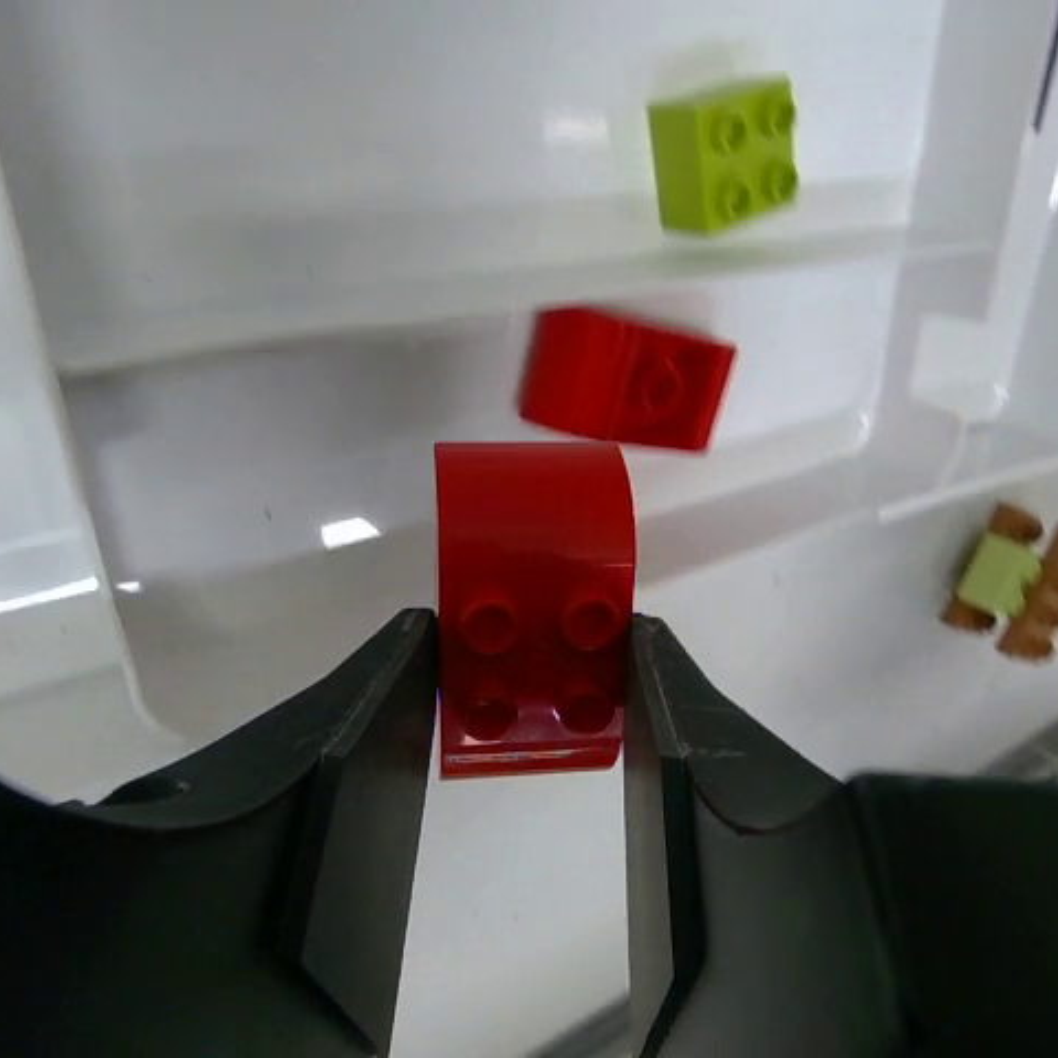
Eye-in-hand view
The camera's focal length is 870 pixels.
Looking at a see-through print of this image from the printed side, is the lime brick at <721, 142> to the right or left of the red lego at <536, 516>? right
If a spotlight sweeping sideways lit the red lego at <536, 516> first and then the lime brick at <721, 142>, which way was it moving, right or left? right
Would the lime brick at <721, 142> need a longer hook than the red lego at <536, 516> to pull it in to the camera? yes
